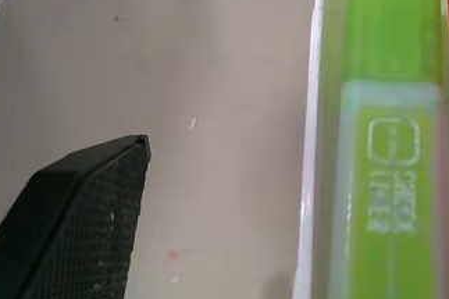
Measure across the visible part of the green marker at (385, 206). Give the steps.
Real size ~ 2.5 cm
Opposite edges: (335, 206), (439, 206)
Apparent size = 439 - 335 = 104 px
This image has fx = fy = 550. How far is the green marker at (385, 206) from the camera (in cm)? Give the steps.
Distance = focal length * real size / apparent size = 550 * 2.5 / 104 = 13.2 cm
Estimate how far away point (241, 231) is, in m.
0.139
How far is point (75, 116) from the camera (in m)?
0.158
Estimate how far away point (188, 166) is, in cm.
14.8
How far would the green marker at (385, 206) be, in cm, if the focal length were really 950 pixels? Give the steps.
Distance = focal length * real size / apparent size = 950 * 2.5 / 104 = 22.8 cm
